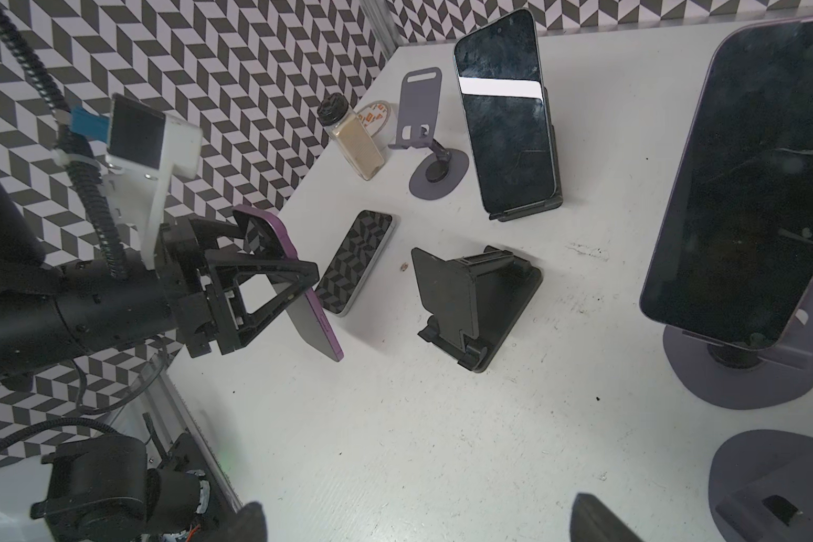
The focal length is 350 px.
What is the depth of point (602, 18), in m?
0.454
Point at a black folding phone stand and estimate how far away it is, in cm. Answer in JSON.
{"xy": [491, 295], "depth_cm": 35.9}
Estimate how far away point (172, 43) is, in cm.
47.9
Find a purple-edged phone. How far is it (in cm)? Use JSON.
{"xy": [266, 229], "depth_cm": 26.2}
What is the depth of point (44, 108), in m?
0.426
